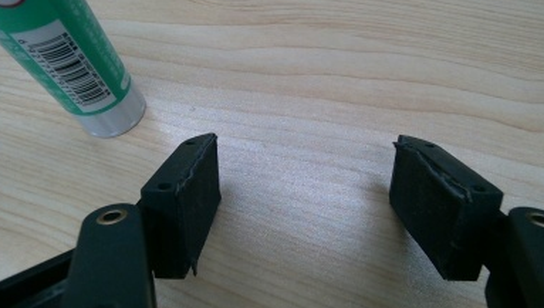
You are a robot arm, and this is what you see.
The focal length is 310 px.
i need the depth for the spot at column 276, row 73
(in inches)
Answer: Roughly 5.3 inches from the viewpoint.
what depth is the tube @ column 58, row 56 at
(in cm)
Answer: The tube @ column 58, row 56 sits about 8.7 centimeters away.
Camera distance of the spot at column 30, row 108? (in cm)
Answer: The camera is 12.7 centimeters from the spot at column 30, row 108.
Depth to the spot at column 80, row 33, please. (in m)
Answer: I'd estimate 0.087 meters.
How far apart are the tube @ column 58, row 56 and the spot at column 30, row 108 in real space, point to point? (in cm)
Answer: Roughly 5.6 centimeters in a straight line.
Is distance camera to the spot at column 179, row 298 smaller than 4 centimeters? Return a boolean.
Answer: False
